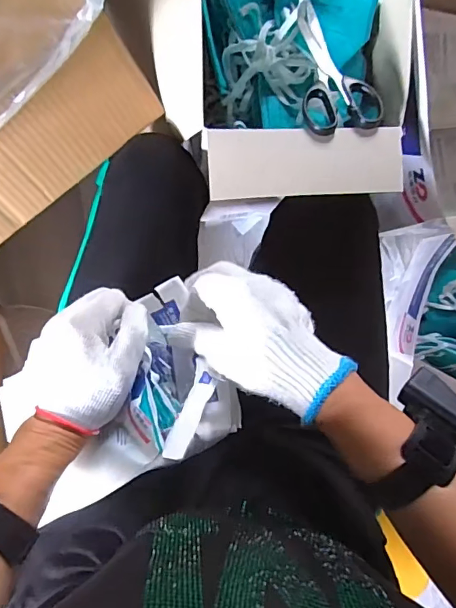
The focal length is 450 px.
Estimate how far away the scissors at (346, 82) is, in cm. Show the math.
Edges: (310, 3), (314, 135)
Physical size parallel to the image plane ≈ 13.1 cm
Size in pixels = √((314 − 310)² + (135 − 3)²) = 132 px
Depth = focal length × physical size / size in pixels = 450 × 13.1 / 132 = 44.7 cm
